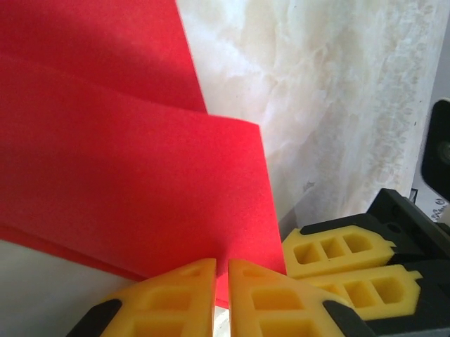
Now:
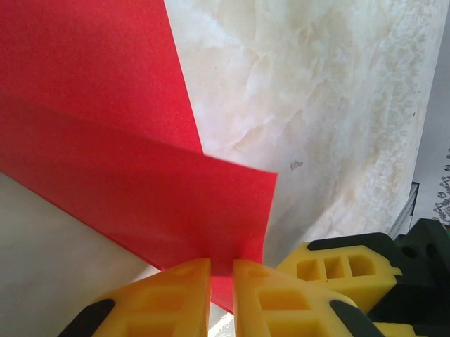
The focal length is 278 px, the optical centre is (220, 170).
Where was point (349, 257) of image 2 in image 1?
moved
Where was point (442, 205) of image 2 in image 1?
[440, 211]
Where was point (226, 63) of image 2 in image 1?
[247, 91]
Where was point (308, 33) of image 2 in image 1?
[323, 54]
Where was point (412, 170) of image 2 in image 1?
[411, 178]
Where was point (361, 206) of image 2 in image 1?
hidden
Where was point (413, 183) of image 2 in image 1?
[412, 190]
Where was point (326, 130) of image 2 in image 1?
[337, 148]
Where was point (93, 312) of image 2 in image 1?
on the gripper
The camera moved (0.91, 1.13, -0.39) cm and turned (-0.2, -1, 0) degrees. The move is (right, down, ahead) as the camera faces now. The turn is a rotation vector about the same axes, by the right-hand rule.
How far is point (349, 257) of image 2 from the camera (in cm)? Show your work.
In image 1: it moved, so can't triangulate
Depth by eye ≈ 11.6 cm
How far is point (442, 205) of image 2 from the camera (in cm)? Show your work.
In image 1: (440, 211)
Lens distortion: small
Without the rotation = (440, 211) rotated by (0.2, 1, 0) degrees = (448, 211)
Parallax in x = 448 - 442 = 6 px, too small to triangulate
Depth by eye ≈ 56.6 cm
